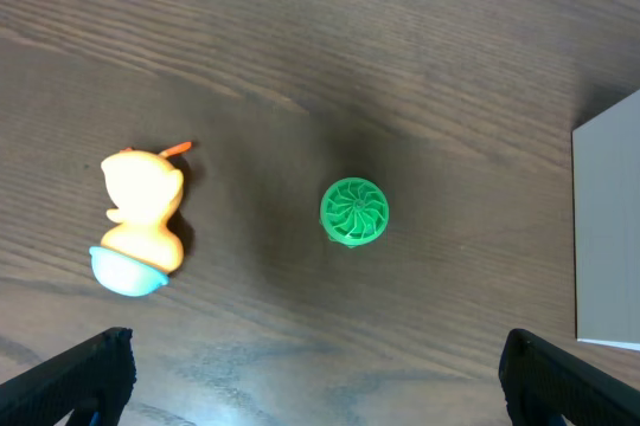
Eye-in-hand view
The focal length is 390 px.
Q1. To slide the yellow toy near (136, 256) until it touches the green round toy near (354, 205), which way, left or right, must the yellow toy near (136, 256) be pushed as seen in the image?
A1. Right

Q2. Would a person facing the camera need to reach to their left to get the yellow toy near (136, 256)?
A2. No

